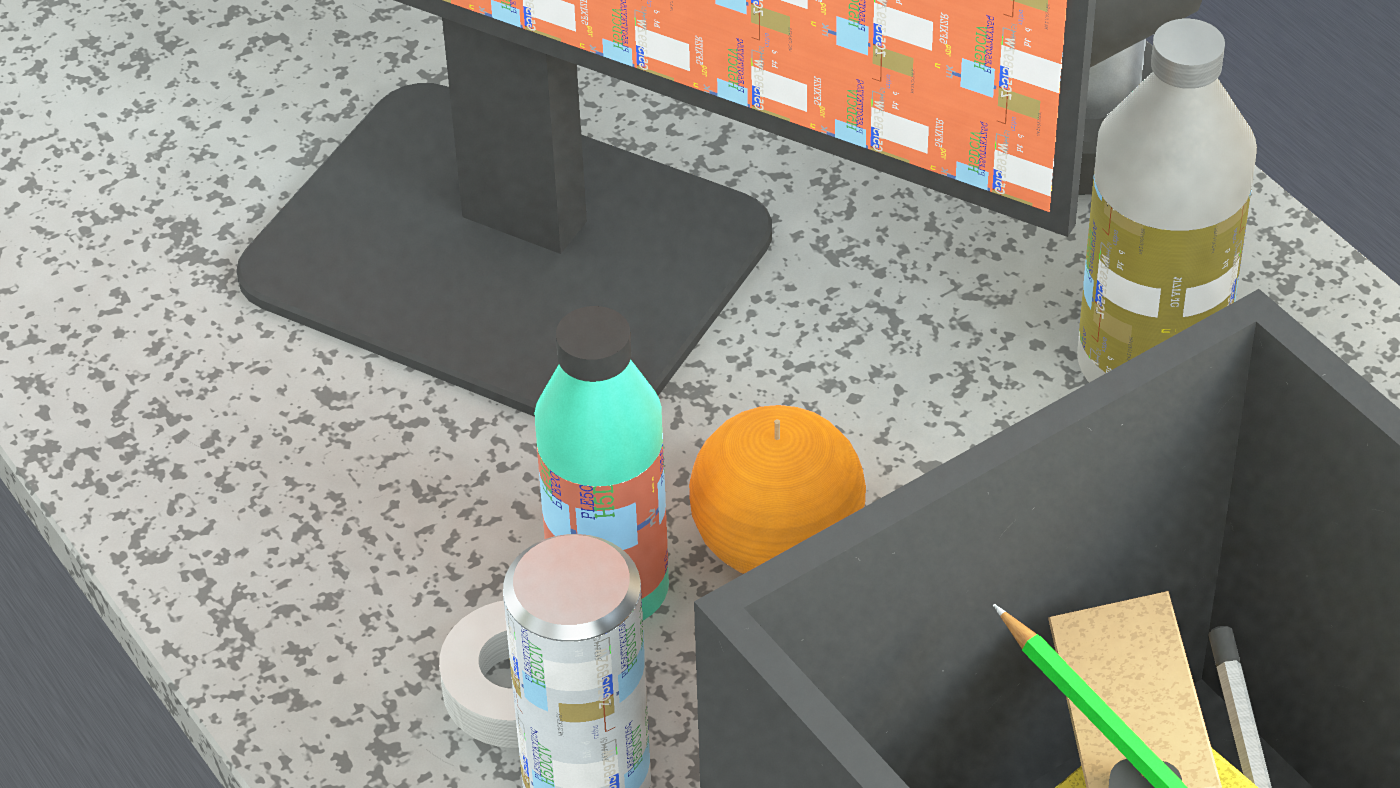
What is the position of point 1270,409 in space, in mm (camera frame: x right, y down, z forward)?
(217, 6, 1220)

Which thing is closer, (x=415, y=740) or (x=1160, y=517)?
(x=1160, y=517)

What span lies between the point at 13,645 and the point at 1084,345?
1.159 metres

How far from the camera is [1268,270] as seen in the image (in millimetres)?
1530

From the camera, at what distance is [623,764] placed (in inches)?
50.69

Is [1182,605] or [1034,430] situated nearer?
[1034,430]

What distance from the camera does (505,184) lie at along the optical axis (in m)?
1.518

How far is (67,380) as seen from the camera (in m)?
1.497

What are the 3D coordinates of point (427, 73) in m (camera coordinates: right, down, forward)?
(-0.139, -0.163, 1.639)

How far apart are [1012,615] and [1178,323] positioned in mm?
249

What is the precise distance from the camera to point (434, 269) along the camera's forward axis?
152.8 cm

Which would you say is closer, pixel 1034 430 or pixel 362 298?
pixel 1034 430

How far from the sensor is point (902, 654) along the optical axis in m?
1.198

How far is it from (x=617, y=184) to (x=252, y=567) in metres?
0.280

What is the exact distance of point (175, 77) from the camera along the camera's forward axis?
164.1cm

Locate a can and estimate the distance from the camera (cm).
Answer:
(578,664), 123.0 cm

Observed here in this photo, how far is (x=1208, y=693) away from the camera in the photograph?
1.355 meters

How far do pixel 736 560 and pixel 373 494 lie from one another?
0.585 ft
